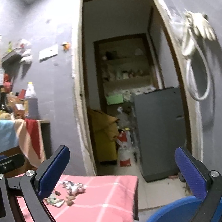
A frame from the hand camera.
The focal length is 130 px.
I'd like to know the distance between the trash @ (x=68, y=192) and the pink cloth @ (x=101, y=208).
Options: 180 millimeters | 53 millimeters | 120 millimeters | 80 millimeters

120 millimeters

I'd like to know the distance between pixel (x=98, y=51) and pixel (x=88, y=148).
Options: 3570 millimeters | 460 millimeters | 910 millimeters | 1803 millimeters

1803 millimeters

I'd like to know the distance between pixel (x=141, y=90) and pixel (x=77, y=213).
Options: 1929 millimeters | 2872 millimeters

1929 millimeters

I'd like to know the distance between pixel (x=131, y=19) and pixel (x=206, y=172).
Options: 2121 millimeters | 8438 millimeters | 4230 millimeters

2121 millimeters

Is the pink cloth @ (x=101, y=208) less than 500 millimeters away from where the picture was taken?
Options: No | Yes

Yes

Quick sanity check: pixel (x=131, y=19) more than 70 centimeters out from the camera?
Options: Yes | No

Yes

